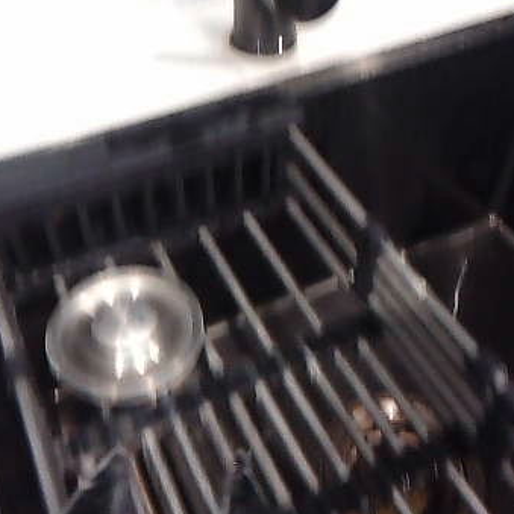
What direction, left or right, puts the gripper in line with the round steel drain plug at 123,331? Left, that's it.
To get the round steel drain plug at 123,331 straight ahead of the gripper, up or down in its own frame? It's down in the gripper's frame.
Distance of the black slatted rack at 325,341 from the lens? Approximately 15 inches.
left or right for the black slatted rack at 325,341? From what I can see, right.
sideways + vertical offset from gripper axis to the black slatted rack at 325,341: Go 2 inches to the right and 7 inches down.
